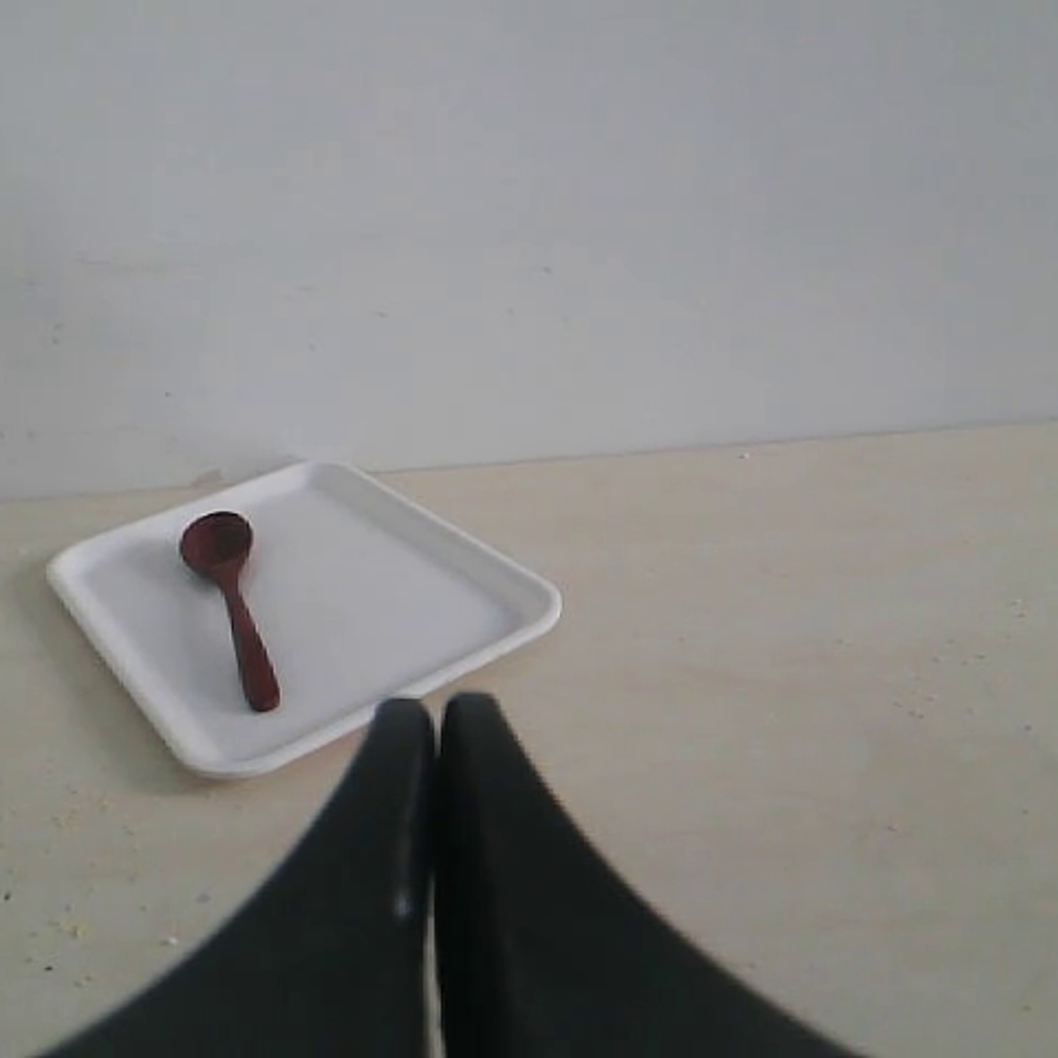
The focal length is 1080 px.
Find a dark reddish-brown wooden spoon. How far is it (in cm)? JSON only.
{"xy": [214, 545], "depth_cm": 60.6}
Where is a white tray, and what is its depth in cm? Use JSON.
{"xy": [375, 600], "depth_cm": 55.8}
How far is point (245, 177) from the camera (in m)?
0.621
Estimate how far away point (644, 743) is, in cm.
44.0
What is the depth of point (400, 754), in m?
0.099
